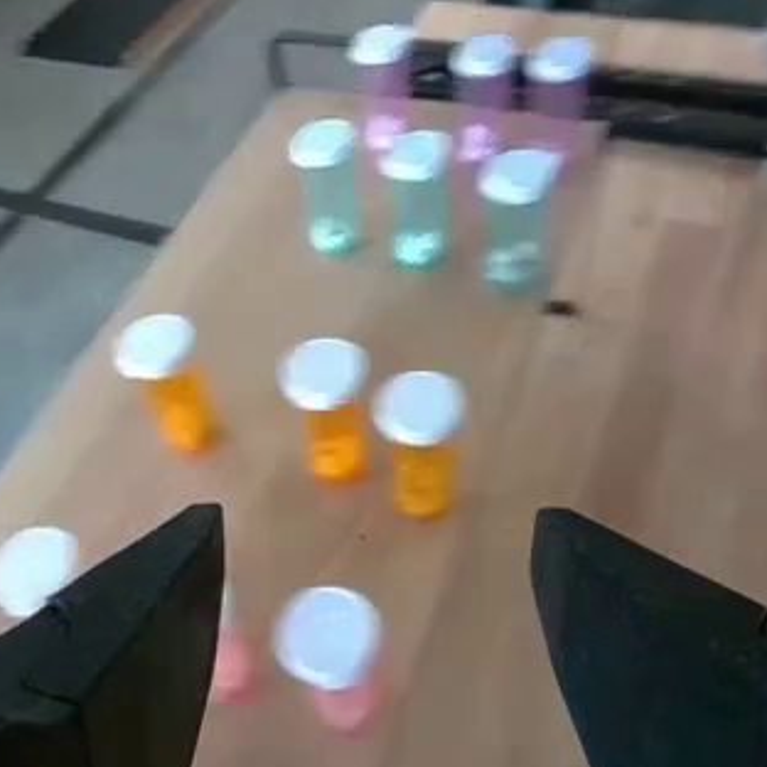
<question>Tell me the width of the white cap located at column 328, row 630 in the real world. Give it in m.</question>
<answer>0.029</answer>
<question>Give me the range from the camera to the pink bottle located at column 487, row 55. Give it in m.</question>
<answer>0.389</answer>
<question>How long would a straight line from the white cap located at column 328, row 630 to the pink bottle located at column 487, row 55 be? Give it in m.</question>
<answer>0.300</answer>
